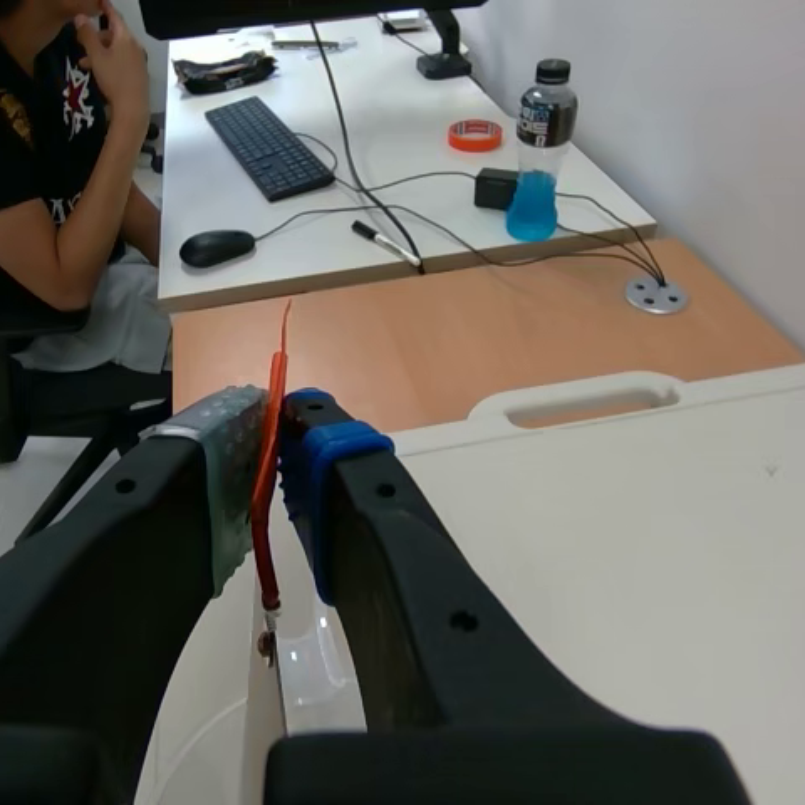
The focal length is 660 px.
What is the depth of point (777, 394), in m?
0.378
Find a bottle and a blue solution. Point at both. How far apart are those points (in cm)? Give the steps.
Bottle: pixel (550, 101), depth ~ 77.3 cm
Blue solution: pixel (532, 213), depth ~ 88.6 cm
Difference in the image plane ~ 10.3 cm
Depth difference = 88.6 - 77.3 = 11.3 cm
Distance = sqrt(difference in the image plane**2 + depth difference**2) = sqrt(10.3**2 + 11.3**2) = 15.3 cm
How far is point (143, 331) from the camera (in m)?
1.092
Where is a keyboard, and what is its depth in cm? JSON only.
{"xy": [282, 166], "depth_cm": 107.6}
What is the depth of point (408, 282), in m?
0.862
